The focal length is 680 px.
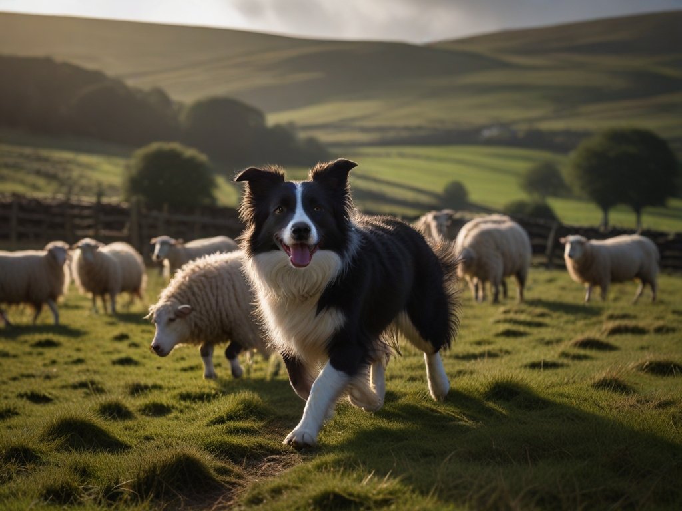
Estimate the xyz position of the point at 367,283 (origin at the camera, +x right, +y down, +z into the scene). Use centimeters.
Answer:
(21, 23, 546)

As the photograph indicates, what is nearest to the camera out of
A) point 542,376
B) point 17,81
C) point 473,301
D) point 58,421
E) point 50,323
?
point 58,421

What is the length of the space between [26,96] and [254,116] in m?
20.6

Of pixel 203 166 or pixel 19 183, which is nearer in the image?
pixel 203 166

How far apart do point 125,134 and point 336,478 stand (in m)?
61.5

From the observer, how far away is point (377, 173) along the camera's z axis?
2564 inches

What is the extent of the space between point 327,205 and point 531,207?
41034 mm

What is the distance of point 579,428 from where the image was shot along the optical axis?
5.14 m

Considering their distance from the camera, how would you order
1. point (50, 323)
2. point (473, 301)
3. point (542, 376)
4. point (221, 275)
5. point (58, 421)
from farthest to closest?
point (473, 301) → point (50, 323) → point (221, 275) → point (542, 376) → point (58, 421)

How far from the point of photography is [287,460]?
17.4 feet

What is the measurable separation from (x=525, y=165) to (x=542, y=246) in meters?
54.7

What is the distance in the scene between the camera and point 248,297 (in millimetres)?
9141

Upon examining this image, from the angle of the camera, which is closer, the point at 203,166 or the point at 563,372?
the point at 563,372

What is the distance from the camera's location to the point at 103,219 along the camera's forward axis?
86.9 ft

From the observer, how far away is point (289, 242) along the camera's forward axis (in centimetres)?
489

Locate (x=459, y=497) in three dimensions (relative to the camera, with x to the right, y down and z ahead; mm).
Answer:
(662, 1357, 3838)

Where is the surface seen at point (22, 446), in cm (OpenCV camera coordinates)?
(-260, 156, 559)

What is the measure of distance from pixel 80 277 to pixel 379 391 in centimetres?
1043

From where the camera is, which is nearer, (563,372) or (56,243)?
(563,372)

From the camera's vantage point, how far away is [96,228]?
2650 cm

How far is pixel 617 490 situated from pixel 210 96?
6829cm

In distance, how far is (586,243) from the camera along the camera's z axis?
1597cm

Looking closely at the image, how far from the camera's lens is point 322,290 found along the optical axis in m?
5.30
